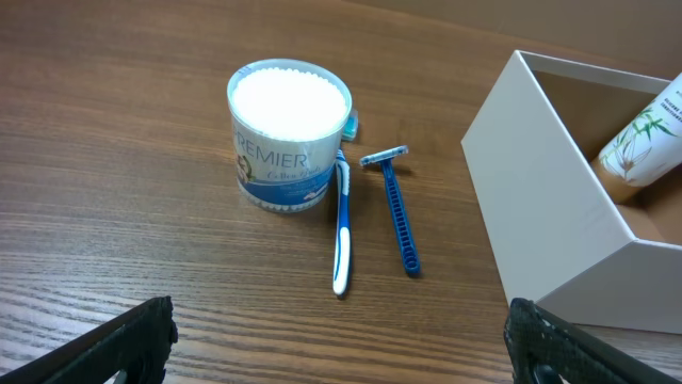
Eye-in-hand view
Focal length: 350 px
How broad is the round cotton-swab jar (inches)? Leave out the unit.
2.6

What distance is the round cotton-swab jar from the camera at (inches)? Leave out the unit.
8.7

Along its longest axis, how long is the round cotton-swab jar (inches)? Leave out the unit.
4.3

